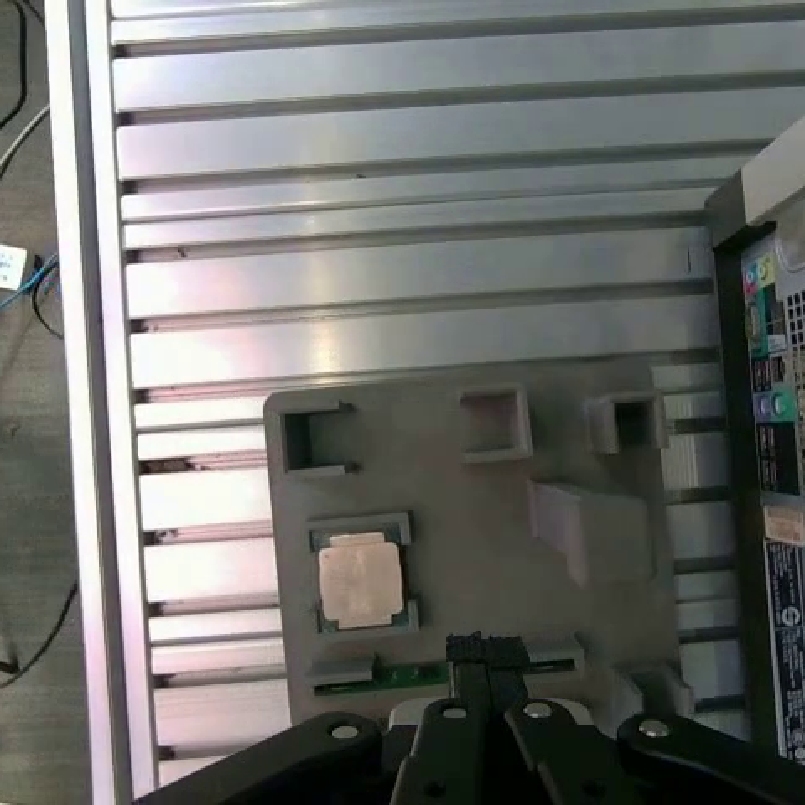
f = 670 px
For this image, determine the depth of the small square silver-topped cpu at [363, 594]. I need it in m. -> Somewhere near 0.349 m.
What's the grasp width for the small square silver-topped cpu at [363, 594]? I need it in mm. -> Somewhere near 43 mm.
